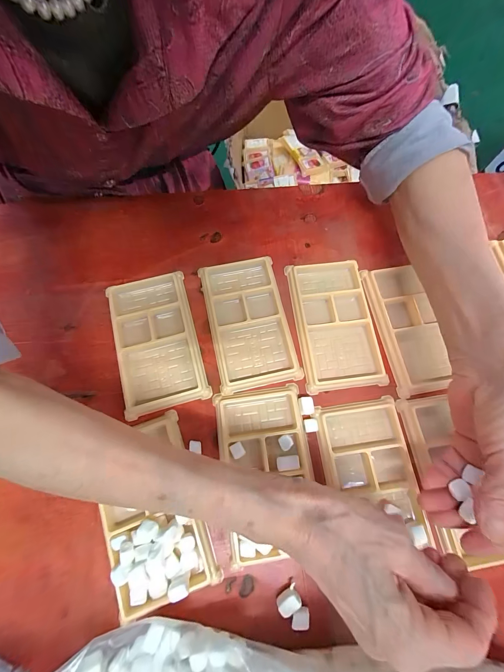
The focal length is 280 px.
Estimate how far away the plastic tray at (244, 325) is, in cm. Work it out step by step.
Edges: (238, 261), (261, 387)
Physical size ≈ 12.9 cm
Size in pixels = √((261 − 238)² + (387 − 261)²) = 128 px
Depth = focal length × physical size / size in pixels = 280 × 12.9 / 128 = 28.2 cm
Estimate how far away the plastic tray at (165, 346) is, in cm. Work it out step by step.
Edges: (137, 281), (169, 408)
Physical size ≈ 12.9 cm
Size in pixels = √((169 − 137)² + (408 − 281)²) = 131 px
Depth = focal length × physical size / size in pixels = 280 × 12.9 / 131 = 27.6 cm
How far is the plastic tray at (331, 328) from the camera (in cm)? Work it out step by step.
Edges: (325, 263), (348, 388)
Physical size ≈ 13.0 cm
Size in pixels = √((348 − 325)² + (388 − 263)²) = 127 px
Depth = focal length × physical size / size in pixels = 280 × 13.0 / 127 = 28.7 cm
